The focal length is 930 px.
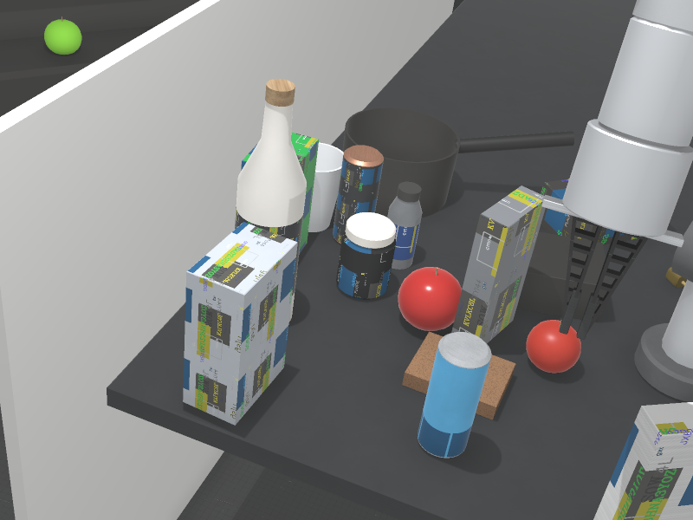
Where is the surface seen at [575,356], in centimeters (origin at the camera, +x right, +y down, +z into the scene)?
(26.6, 11.2, 107.4)

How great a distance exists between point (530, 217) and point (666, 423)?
326 millimetres

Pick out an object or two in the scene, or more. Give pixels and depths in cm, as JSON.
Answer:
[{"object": "pot", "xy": [427, 145], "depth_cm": 143.4}, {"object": "box", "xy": [237, 321], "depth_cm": 89.1}]

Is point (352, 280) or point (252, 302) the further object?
point (352, 280)

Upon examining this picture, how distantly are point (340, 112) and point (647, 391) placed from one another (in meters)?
1.005

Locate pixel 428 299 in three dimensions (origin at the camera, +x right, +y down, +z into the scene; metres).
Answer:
(0.096, 0.046, 1.091)

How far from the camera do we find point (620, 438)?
102.4 cm

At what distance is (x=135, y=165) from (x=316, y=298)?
27.9 cm

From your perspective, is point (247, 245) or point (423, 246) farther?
point (423, 246)

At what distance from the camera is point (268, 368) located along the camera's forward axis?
39.58 inches

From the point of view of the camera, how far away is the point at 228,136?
1397mm

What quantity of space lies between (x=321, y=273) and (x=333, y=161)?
17.0cm

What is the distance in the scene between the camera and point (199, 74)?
124.1 cm

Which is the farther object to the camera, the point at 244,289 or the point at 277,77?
the point at 277,77

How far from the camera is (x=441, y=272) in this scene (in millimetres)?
1116

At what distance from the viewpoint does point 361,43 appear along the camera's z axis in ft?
6.231

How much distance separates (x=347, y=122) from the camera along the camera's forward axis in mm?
1359

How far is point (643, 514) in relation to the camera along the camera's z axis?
84.1 cm
